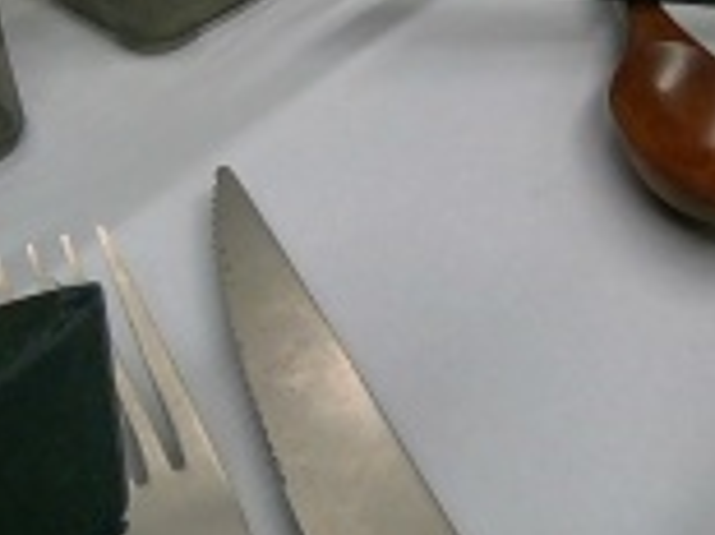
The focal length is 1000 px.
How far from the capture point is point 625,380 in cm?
17.9

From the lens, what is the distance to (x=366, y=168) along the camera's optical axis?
216mm

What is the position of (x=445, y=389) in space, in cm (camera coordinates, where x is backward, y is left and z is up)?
(-17.8, -1.6, -2.2)

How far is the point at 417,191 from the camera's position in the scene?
0.211 metres

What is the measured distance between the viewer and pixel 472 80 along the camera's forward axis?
9.29 inches

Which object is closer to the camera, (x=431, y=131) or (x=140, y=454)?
(x=140, y=454)

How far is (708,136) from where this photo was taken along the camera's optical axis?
200mm

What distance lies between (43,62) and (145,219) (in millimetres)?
56

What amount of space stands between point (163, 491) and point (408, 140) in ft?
0.310

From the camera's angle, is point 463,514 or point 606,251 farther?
point 606,251

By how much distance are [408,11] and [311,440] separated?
5.06 inches

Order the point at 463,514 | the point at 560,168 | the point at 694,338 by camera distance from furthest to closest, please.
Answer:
the point at 560,168 → the point at 694,338 → the point at 463,514

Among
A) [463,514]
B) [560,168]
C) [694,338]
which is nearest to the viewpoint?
[463,514]

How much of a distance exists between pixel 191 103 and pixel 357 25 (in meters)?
0.048

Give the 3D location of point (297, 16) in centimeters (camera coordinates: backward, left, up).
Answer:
(-25.1, 1.4, 6.2)

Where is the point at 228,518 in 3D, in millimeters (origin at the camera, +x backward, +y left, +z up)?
(-161, 19, -39)

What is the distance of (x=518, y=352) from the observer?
0.184 meters

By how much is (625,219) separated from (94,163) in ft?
0.362

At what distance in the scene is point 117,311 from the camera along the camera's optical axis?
19.0 centimetres

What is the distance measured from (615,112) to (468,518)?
0.314 feet

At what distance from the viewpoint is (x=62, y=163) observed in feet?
0.707

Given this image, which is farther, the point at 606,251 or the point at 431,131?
the point at 431,131

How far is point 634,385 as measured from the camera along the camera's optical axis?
0.178 meters
